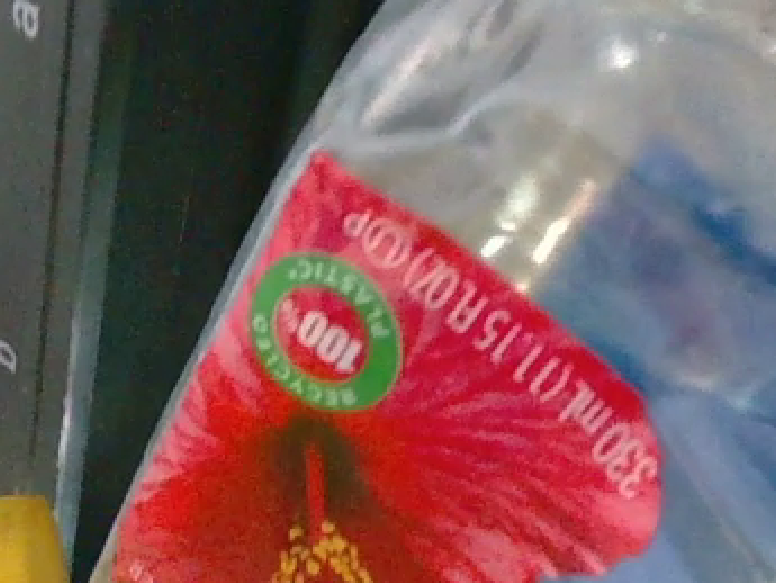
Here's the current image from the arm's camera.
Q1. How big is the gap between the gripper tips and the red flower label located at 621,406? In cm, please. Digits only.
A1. 3.5

